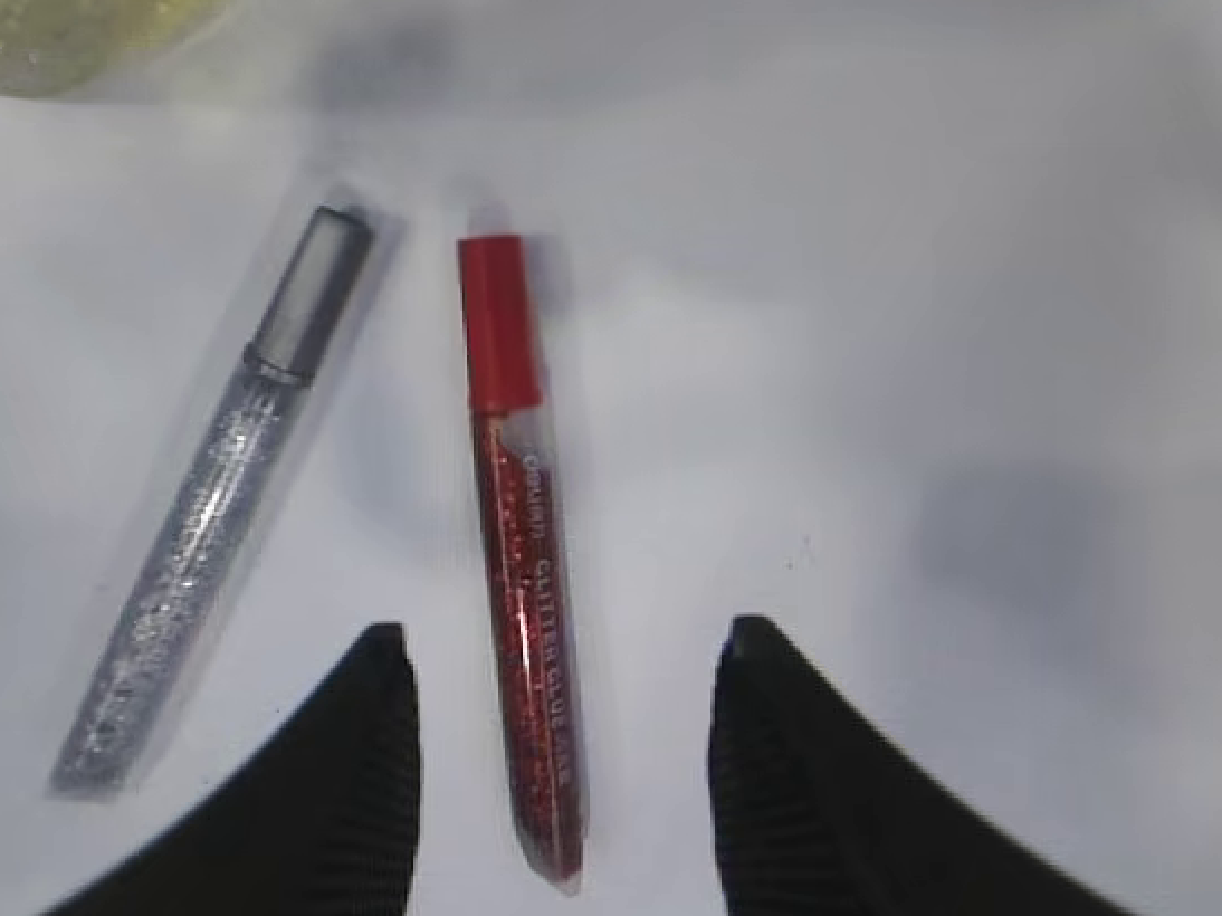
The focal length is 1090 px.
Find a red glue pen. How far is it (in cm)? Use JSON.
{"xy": [523, 575], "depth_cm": 20.5}
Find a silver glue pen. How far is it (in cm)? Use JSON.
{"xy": [220, 497], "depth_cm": 20.6}
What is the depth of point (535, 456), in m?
0.203
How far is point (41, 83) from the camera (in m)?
0.193
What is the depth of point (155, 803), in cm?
23.1
